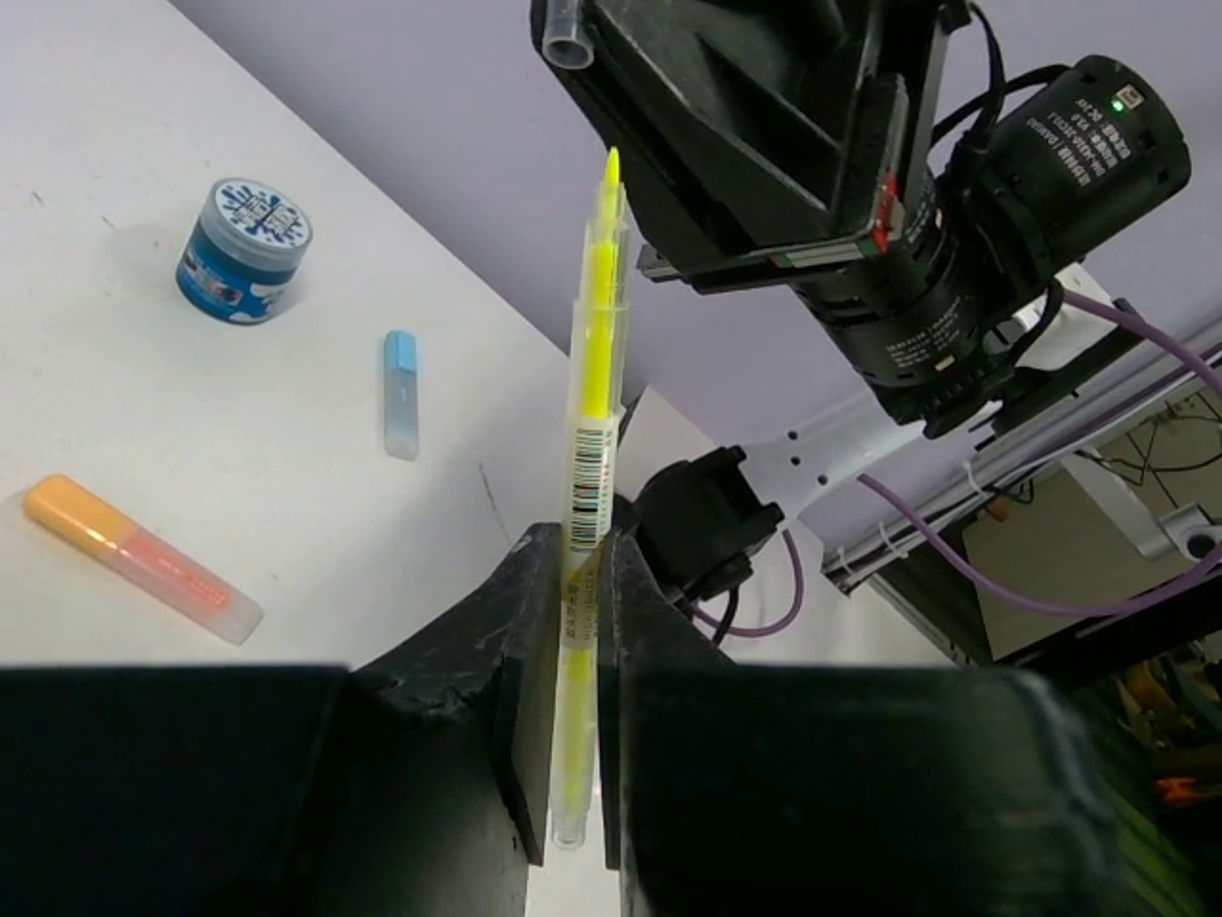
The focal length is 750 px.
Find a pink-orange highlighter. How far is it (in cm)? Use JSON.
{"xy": [58, 505], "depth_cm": 34.5}
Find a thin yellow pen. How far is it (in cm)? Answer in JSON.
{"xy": [600, 314], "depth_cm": 13.2}
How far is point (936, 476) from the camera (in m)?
0.772
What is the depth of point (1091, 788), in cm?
3.5
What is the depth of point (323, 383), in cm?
51.9
